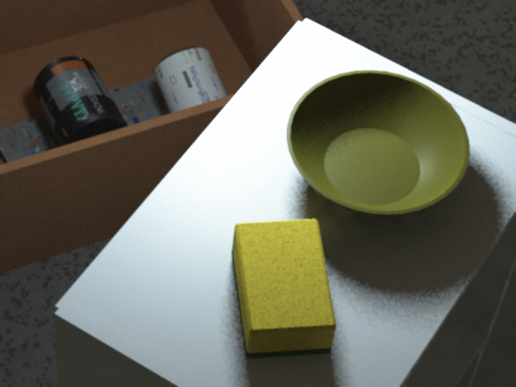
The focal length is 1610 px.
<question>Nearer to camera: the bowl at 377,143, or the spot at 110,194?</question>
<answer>the bowl at 377,143</answer>
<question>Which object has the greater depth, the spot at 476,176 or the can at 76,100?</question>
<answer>the can at 76,100</answer>
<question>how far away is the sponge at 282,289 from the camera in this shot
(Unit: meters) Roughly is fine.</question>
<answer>around 1.1 m</answer>
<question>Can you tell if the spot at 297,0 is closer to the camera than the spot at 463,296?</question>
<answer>no</answer>
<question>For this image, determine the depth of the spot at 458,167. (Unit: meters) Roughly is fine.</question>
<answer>around 1.1 m</answer>
